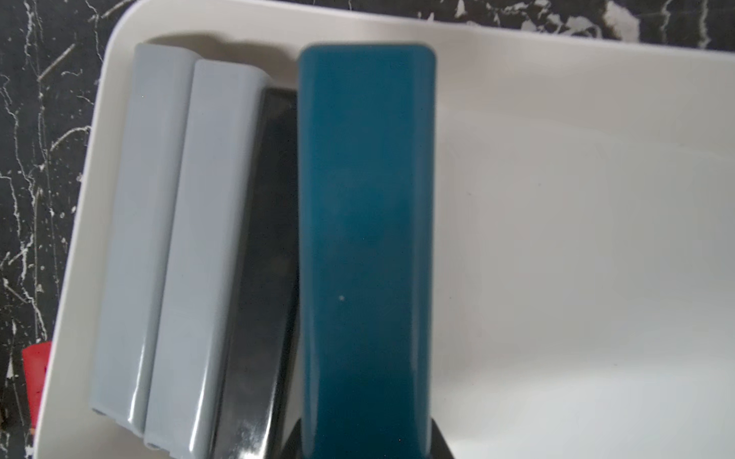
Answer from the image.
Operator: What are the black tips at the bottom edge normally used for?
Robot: Gripping
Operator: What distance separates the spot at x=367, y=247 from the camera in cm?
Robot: 6.0 centimeters.
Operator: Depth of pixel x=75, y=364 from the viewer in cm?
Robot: 13.0 centimeters.
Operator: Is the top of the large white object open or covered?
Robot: Open
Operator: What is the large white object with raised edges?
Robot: Tray
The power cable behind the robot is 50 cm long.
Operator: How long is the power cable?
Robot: 50 cm
